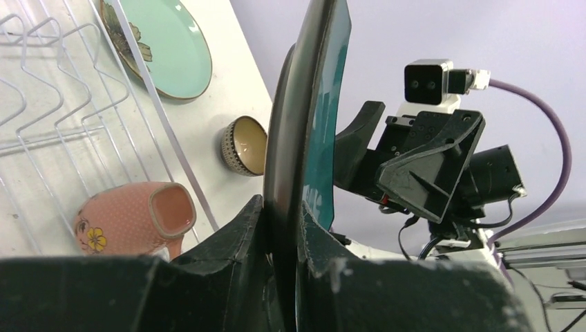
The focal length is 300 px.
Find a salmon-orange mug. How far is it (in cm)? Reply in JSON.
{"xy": [135, 219], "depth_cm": 26.1}
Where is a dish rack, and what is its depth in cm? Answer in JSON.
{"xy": [88, 141], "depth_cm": 35.6}
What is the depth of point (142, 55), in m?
0.443
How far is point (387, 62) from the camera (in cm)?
68.0
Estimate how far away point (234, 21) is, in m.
0.699
